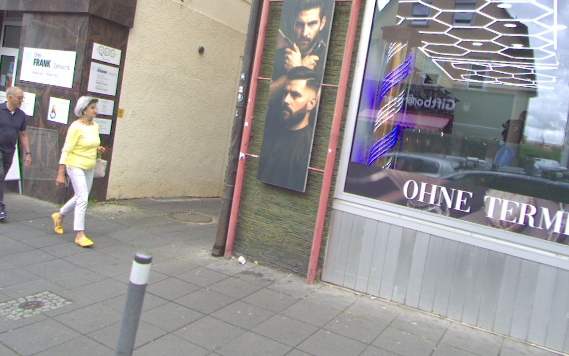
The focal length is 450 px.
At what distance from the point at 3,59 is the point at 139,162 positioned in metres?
4.05

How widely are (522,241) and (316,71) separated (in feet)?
7.66

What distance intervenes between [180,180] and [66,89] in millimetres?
2802

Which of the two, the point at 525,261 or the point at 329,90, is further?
the point at 329,90

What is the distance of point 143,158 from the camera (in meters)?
7.92

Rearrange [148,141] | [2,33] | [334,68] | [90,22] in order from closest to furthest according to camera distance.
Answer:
[334,68] < [90,22] < [148,141] < [2,33]

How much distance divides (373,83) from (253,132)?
1397 millimetres

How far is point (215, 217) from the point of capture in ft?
24.4

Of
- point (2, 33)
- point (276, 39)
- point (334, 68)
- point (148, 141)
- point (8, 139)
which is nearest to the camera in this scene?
point (334, 68)

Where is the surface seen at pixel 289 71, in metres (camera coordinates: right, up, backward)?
(0.06, 1.07, -4.61)

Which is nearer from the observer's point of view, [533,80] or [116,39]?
[116,39]

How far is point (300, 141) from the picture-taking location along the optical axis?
451 cm

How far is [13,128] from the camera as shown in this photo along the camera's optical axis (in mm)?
5898

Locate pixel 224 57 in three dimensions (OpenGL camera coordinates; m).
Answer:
(-1.25, 2.41, -9.22)

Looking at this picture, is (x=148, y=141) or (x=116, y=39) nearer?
(x=116, y=39)

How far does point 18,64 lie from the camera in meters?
7.50

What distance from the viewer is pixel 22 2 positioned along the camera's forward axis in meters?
7.32

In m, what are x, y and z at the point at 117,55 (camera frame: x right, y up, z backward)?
(-2.66, 1.89, -7.06)

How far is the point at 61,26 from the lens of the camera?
6816 millimetres

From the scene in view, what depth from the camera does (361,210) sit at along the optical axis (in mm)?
4320

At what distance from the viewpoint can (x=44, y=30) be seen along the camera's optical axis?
709 centimetres

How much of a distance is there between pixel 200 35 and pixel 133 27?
1634 mm

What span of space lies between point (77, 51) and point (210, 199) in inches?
156
